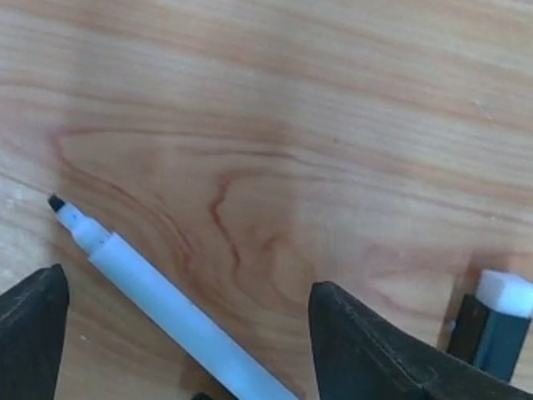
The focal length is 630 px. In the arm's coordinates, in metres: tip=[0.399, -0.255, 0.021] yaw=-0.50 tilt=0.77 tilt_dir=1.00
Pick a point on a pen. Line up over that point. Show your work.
Pen: pixel (135, 277)
Where the gripper would land: (186, 291)
Error right in the picture ≈ -0.012 m
Error up in the picture ≈ 0.004 m
Picture right, in the arm's axes = (cos(yaw), sin(yaw)) = (cos(-0.50), sin(-0.50)) = (0.878, -0.479)
Picture up, in the arm's axes = (-sin(yaw), cos(yaw)) = (0.479, 0.878)
Move = error right · picture right + error up · picture up = -0.012 · (0.878, -0.479) + 0.004 · (0.479, 0.878) = (-0.009, 0.009) m
Goal = tip + move = (0.399, -0.255) + (-0.009, 0.009) = (0.390, -0.246) m
Length of the move = √((-0.009)² + 0.009²) = 0.013 m
Lined up before moving (within 0.02 m)? 0.013 < 0.02, so yes
